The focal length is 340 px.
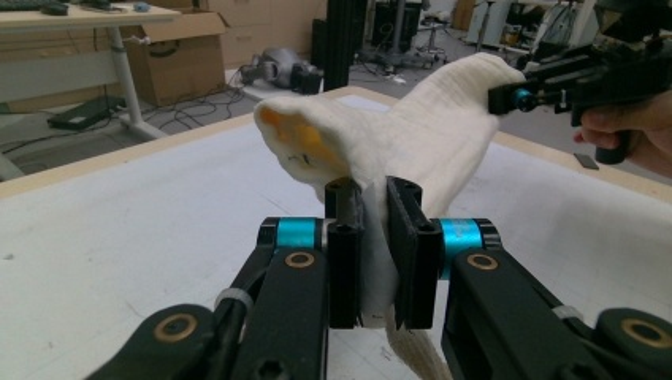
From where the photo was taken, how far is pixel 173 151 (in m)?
0.418

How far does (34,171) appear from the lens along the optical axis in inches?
59.15

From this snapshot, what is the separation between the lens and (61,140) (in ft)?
5.807

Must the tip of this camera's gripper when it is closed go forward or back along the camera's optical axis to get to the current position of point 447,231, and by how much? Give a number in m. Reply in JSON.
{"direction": "back", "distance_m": 0.034}

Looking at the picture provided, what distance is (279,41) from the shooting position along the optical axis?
121.48 inches

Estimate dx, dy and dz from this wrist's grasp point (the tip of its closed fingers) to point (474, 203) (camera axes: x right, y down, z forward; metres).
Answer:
(0.141, 0.009, 0.258)

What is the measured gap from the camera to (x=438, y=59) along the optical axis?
11.912 feet

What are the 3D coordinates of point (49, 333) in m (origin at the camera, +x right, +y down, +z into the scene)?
(-0.177, 0.090, 0.212)

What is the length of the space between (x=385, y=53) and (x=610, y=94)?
3542 mm

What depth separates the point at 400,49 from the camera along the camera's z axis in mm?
3610

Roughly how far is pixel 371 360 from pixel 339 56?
4.942ft

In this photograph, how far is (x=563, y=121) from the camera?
271.7cm

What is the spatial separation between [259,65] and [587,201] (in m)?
2.525

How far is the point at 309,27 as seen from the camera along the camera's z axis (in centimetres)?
328.6

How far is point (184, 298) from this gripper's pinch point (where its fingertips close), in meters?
0.186

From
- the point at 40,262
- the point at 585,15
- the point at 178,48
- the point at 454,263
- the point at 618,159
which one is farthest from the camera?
the point at 585,15

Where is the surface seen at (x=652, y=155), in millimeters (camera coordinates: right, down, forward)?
(289, -30, 311)

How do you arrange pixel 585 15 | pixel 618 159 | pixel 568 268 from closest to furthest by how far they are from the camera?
pixel 568 268 → pixel 618 159 → pixel 585 15

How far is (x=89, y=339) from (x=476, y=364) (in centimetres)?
23.7

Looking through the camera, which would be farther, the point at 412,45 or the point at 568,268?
the point at 412,45

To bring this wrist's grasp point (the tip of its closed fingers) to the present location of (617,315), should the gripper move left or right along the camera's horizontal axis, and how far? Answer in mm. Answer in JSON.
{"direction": "right", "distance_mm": 34}

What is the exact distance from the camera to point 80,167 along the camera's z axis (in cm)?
40.2

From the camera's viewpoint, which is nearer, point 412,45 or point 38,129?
point 38,129

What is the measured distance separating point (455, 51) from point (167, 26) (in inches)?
118.71

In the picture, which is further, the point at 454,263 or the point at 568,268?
the point at 568,268

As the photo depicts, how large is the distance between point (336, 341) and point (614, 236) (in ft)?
1.006

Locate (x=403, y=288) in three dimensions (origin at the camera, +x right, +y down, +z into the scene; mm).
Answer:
(16, 24, 81)
